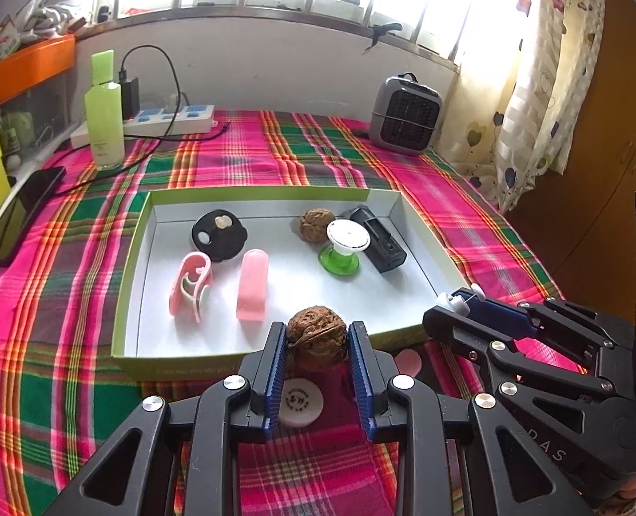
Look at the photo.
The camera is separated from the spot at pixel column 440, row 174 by 17.0 in.
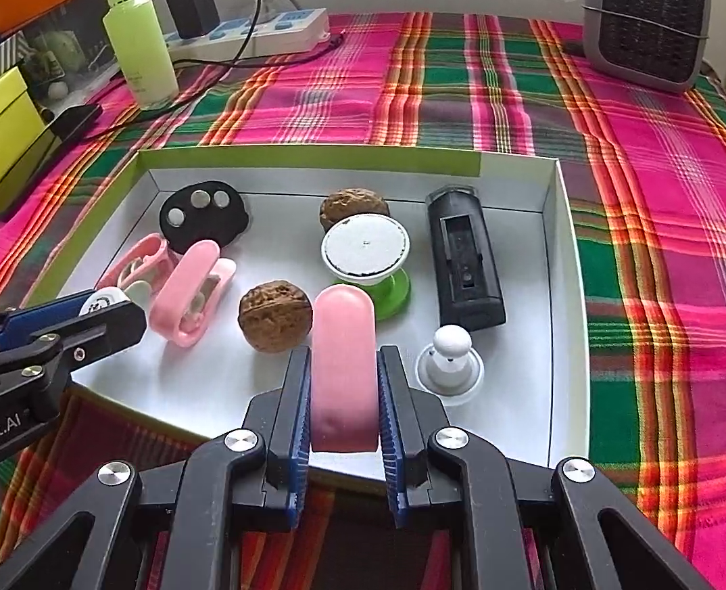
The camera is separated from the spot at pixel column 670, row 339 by 5.7 in.
